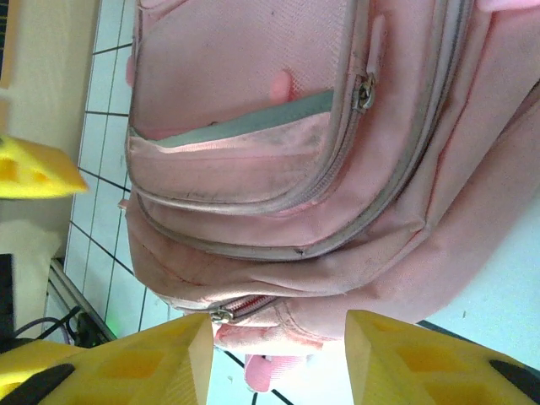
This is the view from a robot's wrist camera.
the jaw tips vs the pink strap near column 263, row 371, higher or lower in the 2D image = higher
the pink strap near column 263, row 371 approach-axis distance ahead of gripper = 9 centimeters
